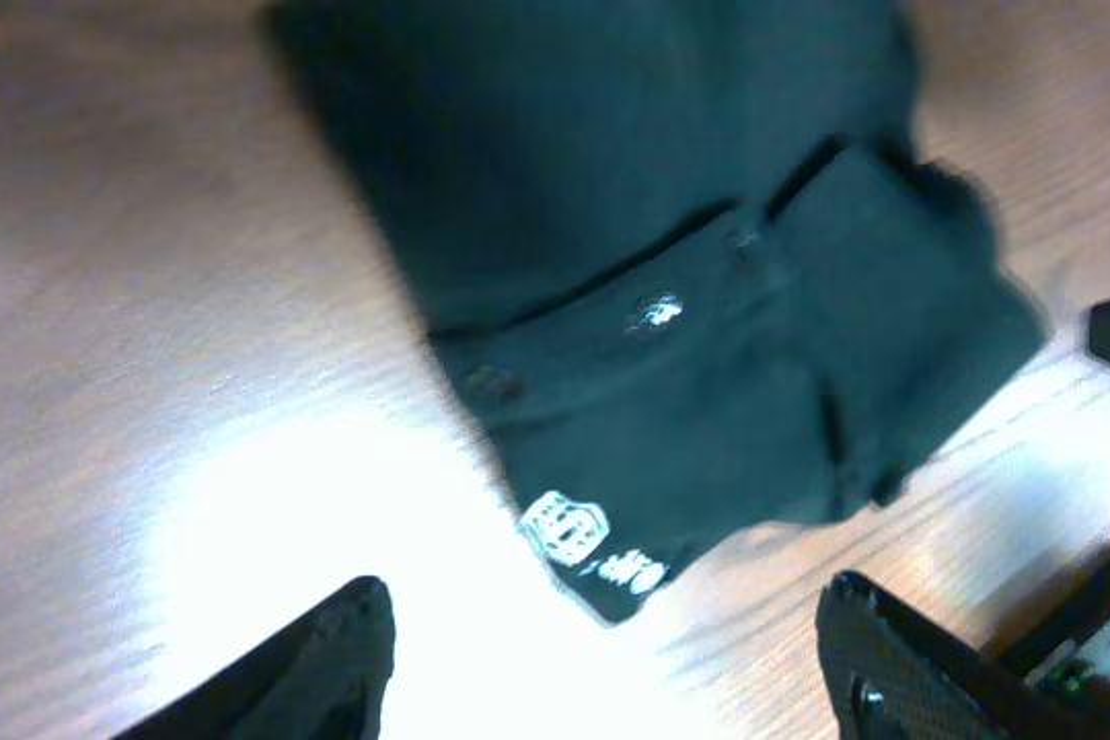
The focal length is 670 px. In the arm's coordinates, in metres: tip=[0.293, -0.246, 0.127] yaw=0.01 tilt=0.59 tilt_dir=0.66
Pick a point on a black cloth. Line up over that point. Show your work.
Black cloth: pixel (730, 321)
Spot straight below the gripper: (406, 433)
Error right in the image ≈ 0.087 m
Error up in the image ≈ 0.037 m
Image right, in the arm's axes = (cos(yaw), sin(yaw)) = (cos(0.01), sin(0.01)) = (1.000, 0.010)
Image up, in the arm's axes = (-sin(yaw), cos(yaw)) = (-0.010, 1.000)
Move = error right × image right + error up × image up = 0.087 × (1.000, 0.010) + 0.037 × (-0.010, 1.000) = (0.087, 0.038) m
Target = tip + move = (0.293, -0.246) + (0.087, 0.038) = (0.380, -0.208) m
Distance to move = √(0.087² + 0.038²) = 0.095 m
Already lined up (within 0.02 m)? 0.095 ≥ 0.02, so no
